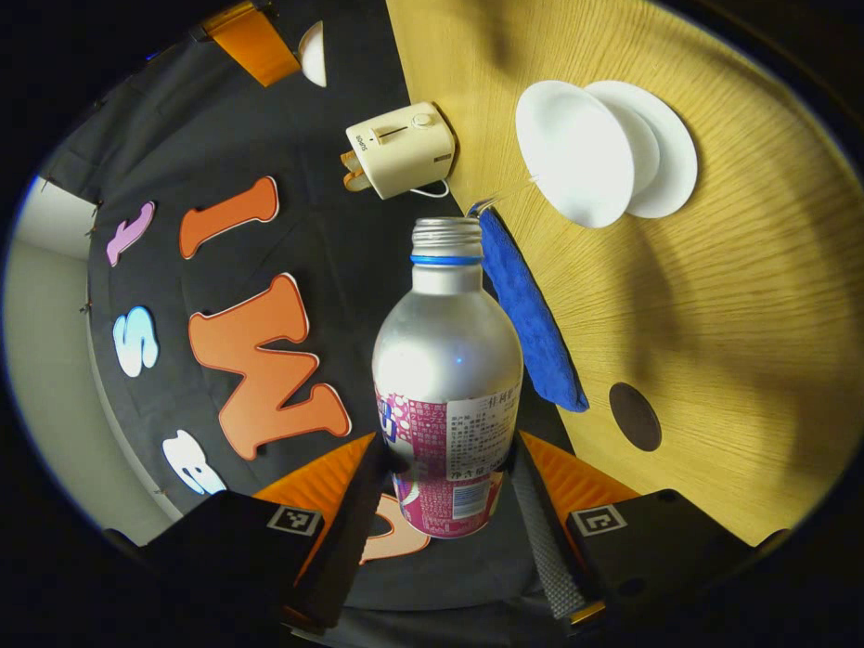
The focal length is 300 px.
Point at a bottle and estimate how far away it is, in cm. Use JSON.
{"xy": [448, 344], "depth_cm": 9.1}
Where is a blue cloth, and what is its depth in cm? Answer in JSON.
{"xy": [543, 347], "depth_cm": 40.5}
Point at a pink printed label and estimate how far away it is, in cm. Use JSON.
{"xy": [448, 437], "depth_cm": 9.6}
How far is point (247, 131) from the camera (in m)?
0.420
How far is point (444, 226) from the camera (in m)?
0.092
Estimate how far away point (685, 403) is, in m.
0.165
